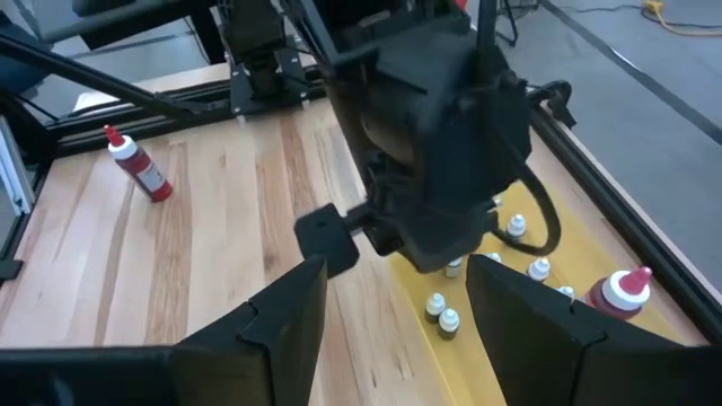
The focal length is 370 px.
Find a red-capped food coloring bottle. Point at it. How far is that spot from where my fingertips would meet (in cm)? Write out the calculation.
Where the fingertips would meet: pixel (397, 268), depth ≈ 10.9 cm
Red-capped food coloring bottle: pixel (131, 157), depth ≈ 44.3 cm
Forward = object depth − fingertip depth = 44.3 − 10.9 = 33.4 cm
Right of the fingertips ≈ -29.1 cm
Down from the fingertips ≈ -7.8 cm
Straight-line distance = √(forward² + right² + down²) = √(33.4² + (-29.1)² + (-7.8)²) = 45.0 cm
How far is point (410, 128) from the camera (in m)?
0.156
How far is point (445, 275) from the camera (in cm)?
40.0
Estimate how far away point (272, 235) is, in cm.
45.3
